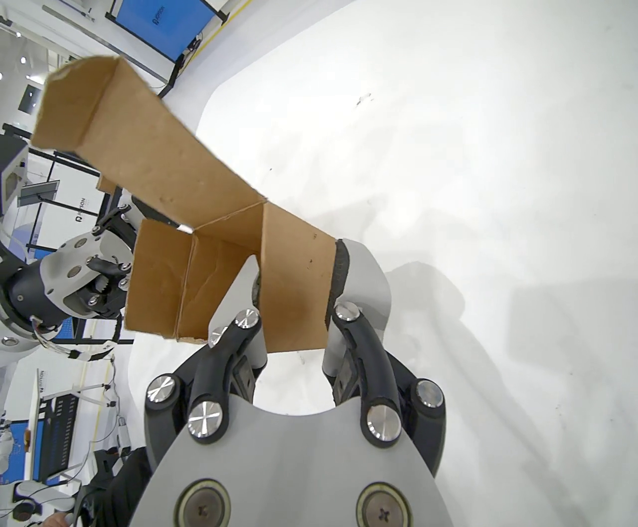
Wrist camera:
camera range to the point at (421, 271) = 6 inches
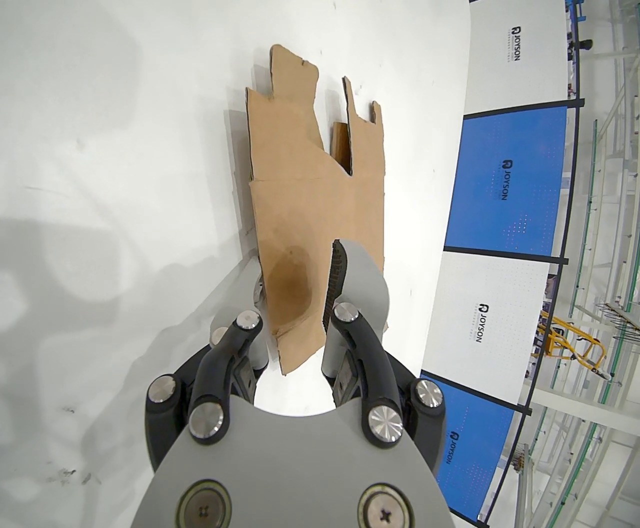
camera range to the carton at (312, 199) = 6 inches
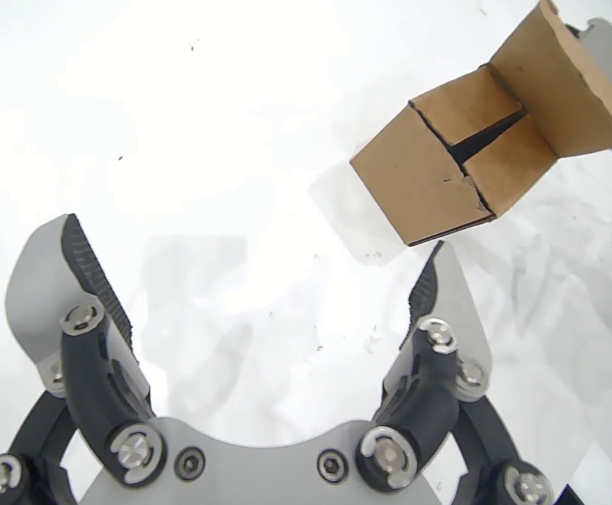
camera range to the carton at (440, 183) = 9 inches
